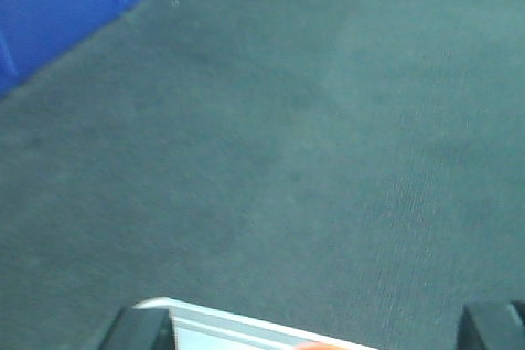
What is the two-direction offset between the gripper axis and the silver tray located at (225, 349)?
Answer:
Go 1.7 in left and 4.4 in down.
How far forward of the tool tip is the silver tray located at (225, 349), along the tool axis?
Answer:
Approximately 5.6 in.
